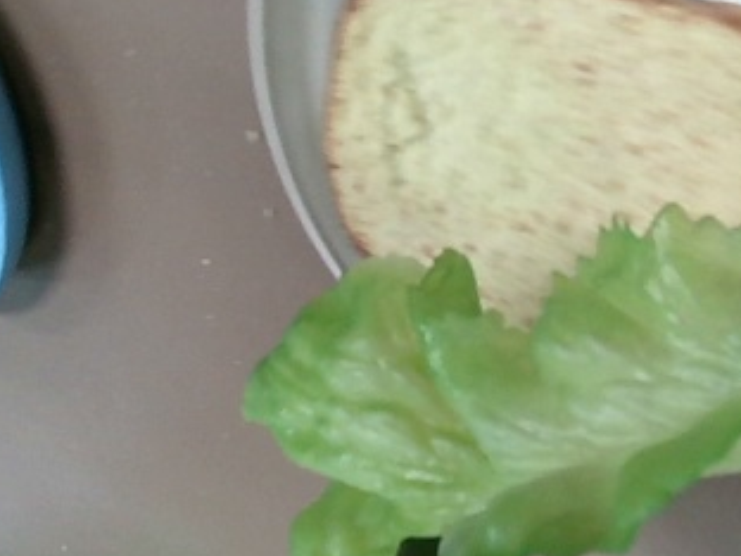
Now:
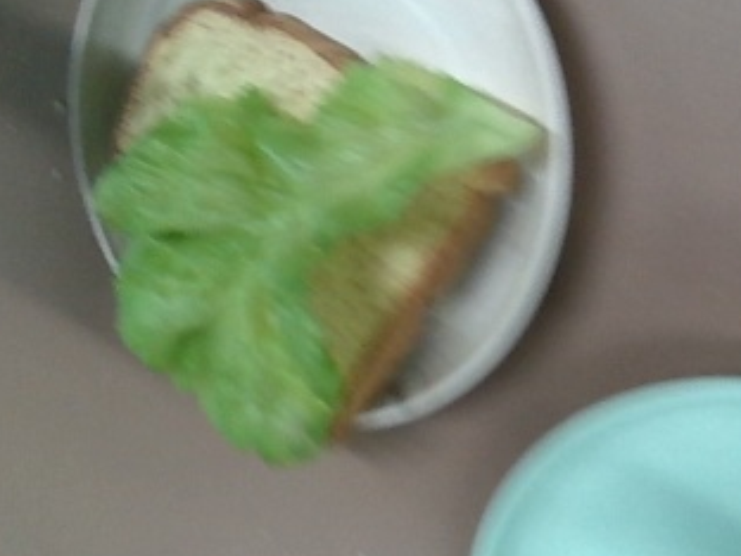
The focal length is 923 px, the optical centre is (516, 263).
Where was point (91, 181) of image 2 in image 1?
[311, 209]
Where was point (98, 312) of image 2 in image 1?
hidden
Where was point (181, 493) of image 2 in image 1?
hidden
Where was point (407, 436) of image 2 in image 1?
out of view
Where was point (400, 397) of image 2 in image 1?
out of view
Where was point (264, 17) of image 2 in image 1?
out of view
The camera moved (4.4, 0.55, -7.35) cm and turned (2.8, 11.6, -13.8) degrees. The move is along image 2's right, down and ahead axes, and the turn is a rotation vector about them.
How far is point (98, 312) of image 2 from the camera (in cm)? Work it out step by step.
Same point in image 1: hidden, so can't triangulate
Depth ≈ 39.8 cm
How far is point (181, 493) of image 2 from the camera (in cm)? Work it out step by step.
Same point in image 1: hidden, so can't triangulate
Depth ≈ 39.9 cm
